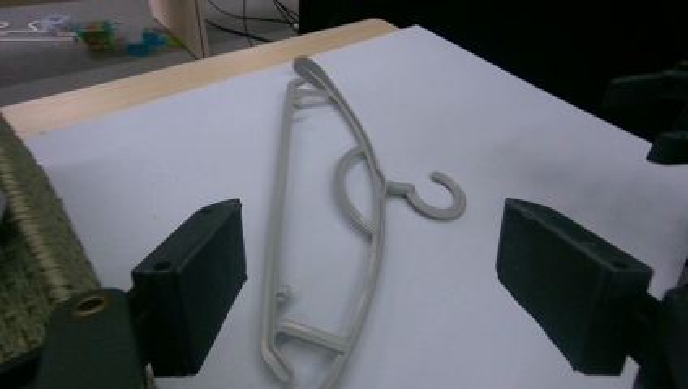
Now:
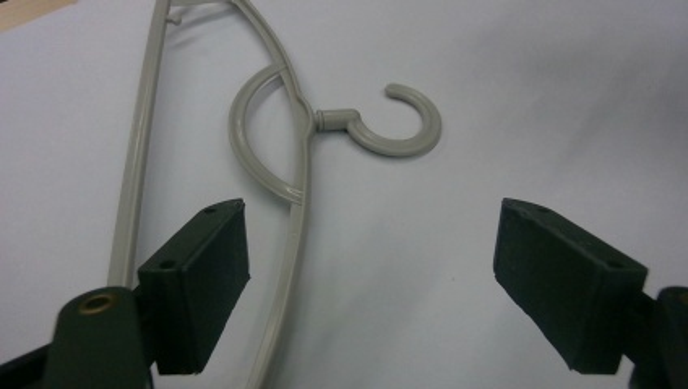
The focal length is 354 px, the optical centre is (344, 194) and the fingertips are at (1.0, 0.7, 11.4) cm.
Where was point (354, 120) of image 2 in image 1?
[411, 191]
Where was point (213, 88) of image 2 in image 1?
[319, 154]
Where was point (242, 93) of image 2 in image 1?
[341, 161]
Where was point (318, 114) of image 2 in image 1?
[389, 183]
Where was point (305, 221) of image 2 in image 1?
[380, 248]
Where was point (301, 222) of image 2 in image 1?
[376, 248]
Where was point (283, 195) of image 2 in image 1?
[366, 228]
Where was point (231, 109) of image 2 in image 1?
[333, 170]
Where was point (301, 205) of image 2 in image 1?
[377, 236]
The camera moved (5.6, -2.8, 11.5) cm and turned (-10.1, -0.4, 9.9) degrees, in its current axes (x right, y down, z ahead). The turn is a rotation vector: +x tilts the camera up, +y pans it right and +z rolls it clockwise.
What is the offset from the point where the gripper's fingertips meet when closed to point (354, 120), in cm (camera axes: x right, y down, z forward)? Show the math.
Same point in image 1: (411, 191)
Lens distortion: small
With the camera's turn undone = (411, 191) rotated by (10.1, 0.4, -9.9) degrees = (408, 116)
Shift in x = 408 - 354 = 54 px
Pixels from centre = 408 - 344 = 64 px
Depth = (focal length · move right - pixels from centre · move ahead) / shift = (354 · 5.6 - 64 · 11.5) / 54 = (1982.4 - 736) / 54 = 1246.4 / 54 = 23.1 cm
Right of the camera = (x - centre x) · depth / focal length = (354 - 344) · 23.1 / 354 = 0.7 cm
Down from the camera = (y - centre y) · depth / focal length = (120 - 194) · 23.1 / 354 = -4.8 cm
Offset = (right, down, depth) - fingertips = (0.7, -4.8, 23.1) - (1.0, 0.7, 11.4) = (-0.3, -5.5, 11.7) cm
Is that point where the fingertips would close? no
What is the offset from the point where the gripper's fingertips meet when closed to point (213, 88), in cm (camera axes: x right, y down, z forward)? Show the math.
Same point in image 1: (319, 154)
Lens distortion: small
With the camera's turn undone = (319, 154) rotated by (10.1, 0.4, -9.9) degrees = (308, 94)
Shift in x = 308 - 213 = 95 px
Pixels from centre = 308 - 344 = -36 px
Depth = (focal length · move right - pixels from centre · move ahead) / shift = (354 · 5.6 - (-36) · 11.5) / 95 = (1982.4 - (-414)) / 95 = 2396.4 / 95 = 25.2 cm
Right of the camera ≈ -9.4 cm
Down from the camera ≈ -7.7 cm
Offset = (right, down, depth) - fingertips = (-9.4, -7.7, 25.2) - (1.0, 0.7, 11.4) = (-10.4, -8.4, 13.8) cm
Is that point where the fingertips would close? no
